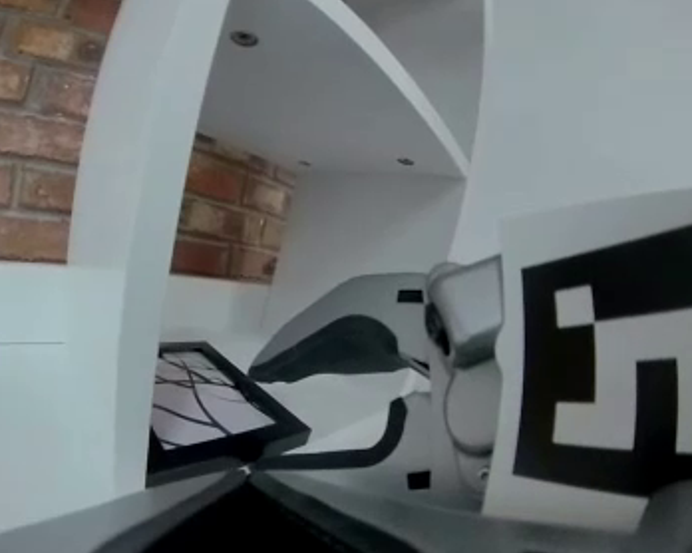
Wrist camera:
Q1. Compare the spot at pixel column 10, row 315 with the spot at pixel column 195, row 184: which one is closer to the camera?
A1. the spot at pixel column 10, row 315

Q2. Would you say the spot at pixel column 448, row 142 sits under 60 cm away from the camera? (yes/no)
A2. yes

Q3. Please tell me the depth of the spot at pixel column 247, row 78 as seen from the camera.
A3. 17.5 cm

